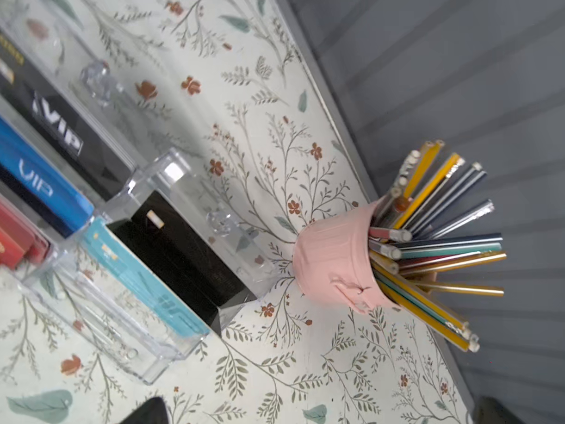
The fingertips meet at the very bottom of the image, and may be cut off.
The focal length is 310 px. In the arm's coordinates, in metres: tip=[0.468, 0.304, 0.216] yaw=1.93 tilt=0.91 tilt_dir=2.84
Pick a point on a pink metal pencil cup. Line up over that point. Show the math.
Pink metal pencil cup: pixel (332, 262)
Going straight down, the gripper lands at: (163, 349)
Error right in the image: about 0.117 m
Error up in the image: about 0.067 m
Image right, in the arm's axes = (cos(yaw), sin(yaw)) = (cos(1.93), sin(1.93)) = (-0.352, 0.936)
Image up, in the arm's axes = (-sin(yaw), cos(yaw)) = (-0.936, -0.352)
Move = error right * image right + error up * image up = 0.117 * (-0.352, 0.936) + 0.067 * (-0.936, -0.352) = (-0.104, 0.086) m
Goal = tip + move = (0.468, 0.304) + (-0.104, 0.086) = (0.364, 0.390) m
Distance to move = sqrt((-0.104)^2 + 0.086^2) = 0.135 m
Lined up to begin with (within 0.02 m)? 0.135 >= 0.02, so no
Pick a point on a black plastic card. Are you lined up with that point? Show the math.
Black plastic card: pixel (17, 79)
Going straight down, the gripper lands at: (163, 349)
Error right in the image: about -0.098 m
Error up in the image: about 0.138 m
Image right, in the arm's axes = (cos(yaw), sin(yaw)) = (cos(1.93), sin(1.93)) = (-0.352, 0.936)
Image up, in the arm's axes = (-sin(yaw), cos(yaw)) = (-0.936, -0.352)
Move = error right * image right + error up * image up = -0.098 * (-0.352, 0.936) + 0.138 * (-0.936, -0.352) = (-0.095, -0.140) m
Goal = tip + move = (0.468, 0.304) + (-0.095, -0.140) = (0.373, 0.164) m
Distance to move = sqrt((-0.095)^2 + (-0.140)^2) = 0.169 m
Lined up (within 0.02 m)? 0.169 >= 0.02, so no
